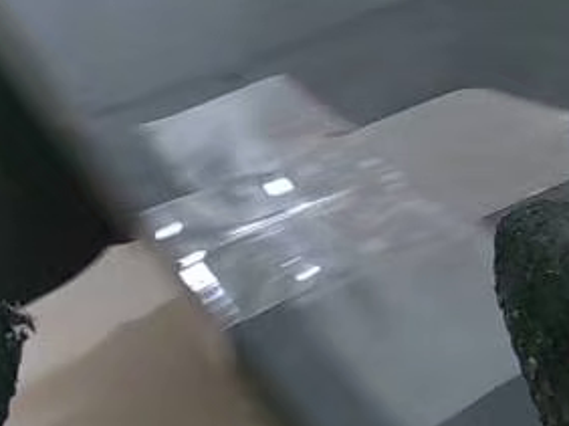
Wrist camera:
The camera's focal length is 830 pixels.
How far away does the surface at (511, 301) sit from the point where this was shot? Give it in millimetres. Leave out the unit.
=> 102
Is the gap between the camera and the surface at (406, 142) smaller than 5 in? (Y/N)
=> N
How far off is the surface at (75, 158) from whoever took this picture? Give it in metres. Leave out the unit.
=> 0.276
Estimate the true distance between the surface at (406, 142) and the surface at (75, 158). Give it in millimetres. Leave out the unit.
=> 111
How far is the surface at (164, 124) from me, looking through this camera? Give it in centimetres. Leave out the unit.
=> 27.1
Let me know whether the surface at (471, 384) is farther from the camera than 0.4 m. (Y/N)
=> N
